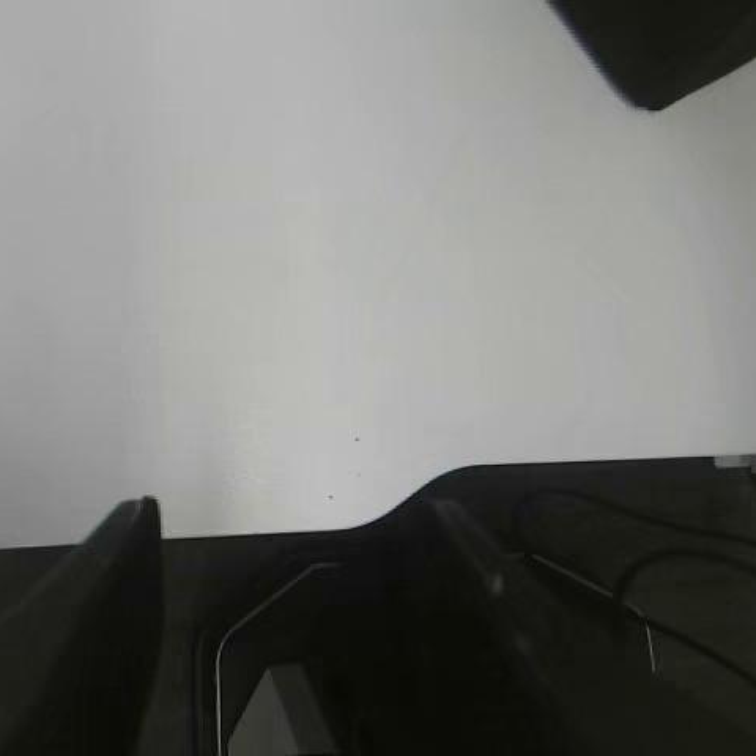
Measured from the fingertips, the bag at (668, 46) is 32 centimeters away.
